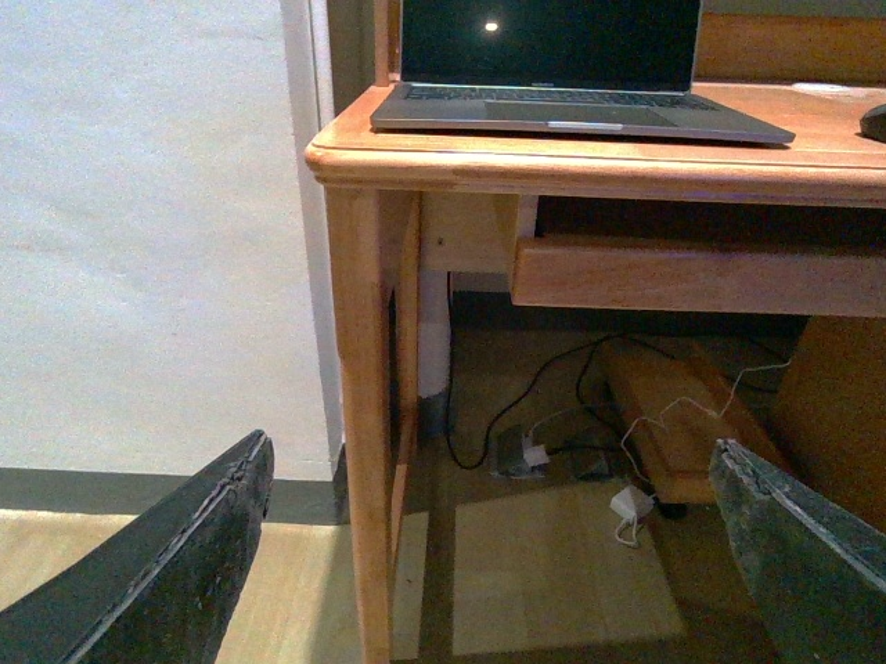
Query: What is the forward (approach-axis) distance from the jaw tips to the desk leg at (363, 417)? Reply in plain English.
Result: Moving straight along its axis, the tool tip reaches the level of the desk leg at (363, 417) after 30.0 cm.
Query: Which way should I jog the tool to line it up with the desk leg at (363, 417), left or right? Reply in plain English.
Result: To bring the tool in line with the desk leg at (363, 417), nudge it left.
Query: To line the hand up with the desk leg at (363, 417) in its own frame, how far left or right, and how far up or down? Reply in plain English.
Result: To line the gripper up with the desk leg at (363, 417) in its own frame, it should move 7.6 cm left and 22.4 cm down.
